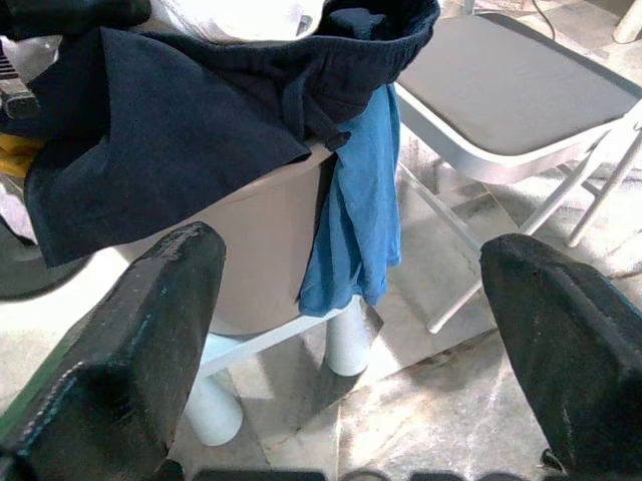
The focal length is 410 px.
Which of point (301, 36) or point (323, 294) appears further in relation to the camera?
point (323, 294)

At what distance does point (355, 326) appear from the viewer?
0.67 meters

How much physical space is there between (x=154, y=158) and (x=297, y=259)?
0.21m

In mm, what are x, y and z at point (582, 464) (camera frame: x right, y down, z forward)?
(44, 38, 68)

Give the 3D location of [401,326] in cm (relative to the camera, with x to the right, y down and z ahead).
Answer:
(16.5, 18.0, 81.4)

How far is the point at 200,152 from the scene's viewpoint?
8.74 inches

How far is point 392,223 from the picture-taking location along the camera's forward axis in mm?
409

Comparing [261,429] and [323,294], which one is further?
[261,429]

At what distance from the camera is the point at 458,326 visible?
2.664ft

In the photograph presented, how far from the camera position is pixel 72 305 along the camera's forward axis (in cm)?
86.7

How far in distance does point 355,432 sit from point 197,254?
0.70m

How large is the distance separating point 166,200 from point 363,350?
577mm

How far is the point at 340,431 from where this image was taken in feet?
2.29

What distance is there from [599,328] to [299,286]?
393mm

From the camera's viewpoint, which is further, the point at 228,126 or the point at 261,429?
the point at 261,429

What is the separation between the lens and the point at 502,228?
94.6 cm

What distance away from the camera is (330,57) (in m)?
0.23
